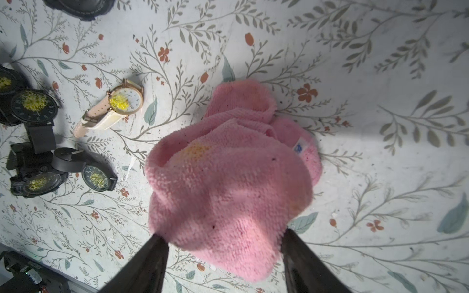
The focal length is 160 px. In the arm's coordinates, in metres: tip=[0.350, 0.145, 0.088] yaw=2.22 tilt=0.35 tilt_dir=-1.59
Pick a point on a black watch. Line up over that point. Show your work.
Black watch: at (70, 160)
Going straight down, the gripper lands at: (250, 176)
Gap right in the image ~ -0.229 m
Gap up in the image ~ -0.001 m
Image right, in the arm's axes = (cos(yaw), sin(yaw)) = (cos(2.22), sin(2.22)) = (-0.605, 0.797)
Image up, in the arm's axes = (-sin(yaw), cos(yaw)) = (-0.797, -0.605)
Move = gap right * image right + gap up * image up = -0.229 * (-0.605, 0.797) + (-0.001) * (-0.797, -0.605) = (0.139, -0.182) m
New position = tip + move = (0.350, 0.145) + (0.139, -0.182) = (0.489, -0.037) m
Length of the move = sqrt(0.139**2 + (-0.182)**2) = 0.229 m
Lined up before the move (within 0.02 m)? 0.229 >= 0.02, so no
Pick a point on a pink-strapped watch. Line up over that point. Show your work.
Pink-strapped watch: at (122, 102)
Going straight down, the gripper lands at: (250, 176)
Gap right in the image ~ -0.131 m
Gap up in the image ~ 0.068 m
Image right, in the arm's axes = (cos(yaw), sin(yaw)) = (cos(2.22), sin(2.22)) = (-0.605, 0.797)
Image up, in the arm's axes = (-sin(yaw), cos(yaw)) = (-0.797, -0.605)
Move = gap right * image right + gap up * image up = -0.131 * (-0.605, 0.797) + 0.068 * (-0.797, -0.605) = (0.025, -0.146) m
New position = tip + move = (0.350, 0.145) + (0.025, -0.146) = (0.375, -0.001) m
Length of the move = sqrt(0.025**2 + (-0.146)**2) = 0.148 m
Lined up before the move (within 0.02 m)? 0.148 >= 0.02, so no
